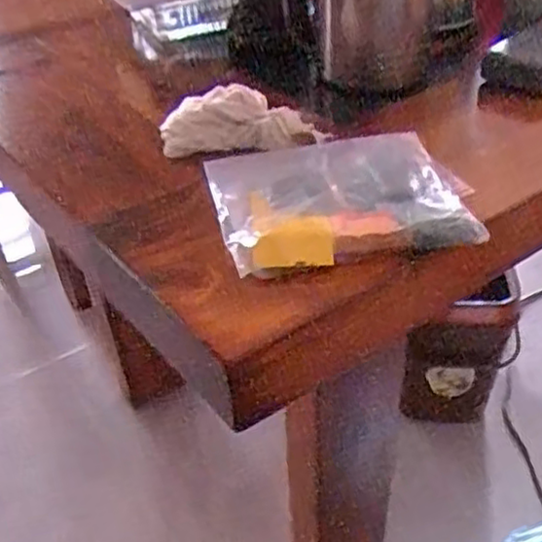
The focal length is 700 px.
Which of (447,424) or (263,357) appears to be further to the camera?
(447,424)

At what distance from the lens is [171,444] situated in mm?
1309

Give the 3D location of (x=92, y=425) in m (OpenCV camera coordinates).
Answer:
(-0.342, 0.298, 1.349)

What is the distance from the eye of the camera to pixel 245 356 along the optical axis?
437 millimetres

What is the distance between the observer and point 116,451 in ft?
4.347

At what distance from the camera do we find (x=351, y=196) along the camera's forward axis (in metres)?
0.511

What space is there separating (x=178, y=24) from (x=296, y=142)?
0.316 meters

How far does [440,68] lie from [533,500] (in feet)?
2.740

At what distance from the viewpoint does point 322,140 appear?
0.602 m

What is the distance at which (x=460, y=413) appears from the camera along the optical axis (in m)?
1.205

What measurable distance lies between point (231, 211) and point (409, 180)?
0.134 meters

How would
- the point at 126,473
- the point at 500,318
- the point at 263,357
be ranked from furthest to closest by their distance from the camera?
the point at 126,473, the point at 500,318, the point at 263,357

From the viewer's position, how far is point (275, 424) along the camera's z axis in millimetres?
1241

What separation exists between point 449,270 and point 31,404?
111.2 cm

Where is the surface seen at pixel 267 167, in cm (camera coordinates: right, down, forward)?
(-0.3, -8.1, 56.7)

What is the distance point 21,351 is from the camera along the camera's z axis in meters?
1.549

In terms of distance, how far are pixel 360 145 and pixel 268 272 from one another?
0.566ft

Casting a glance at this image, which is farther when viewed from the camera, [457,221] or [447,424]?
[447,424]

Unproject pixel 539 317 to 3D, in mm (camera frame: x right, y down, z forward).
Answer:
(605, 105, 1556)

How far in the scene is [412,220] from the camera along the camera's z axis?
474mm

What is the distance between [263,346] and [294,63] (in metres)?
0.538

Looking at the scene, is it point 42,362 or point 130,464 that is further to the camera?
point 42,362

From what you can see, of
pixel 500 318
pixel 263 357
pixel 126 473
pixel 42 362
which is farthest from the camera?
pixel 42 362
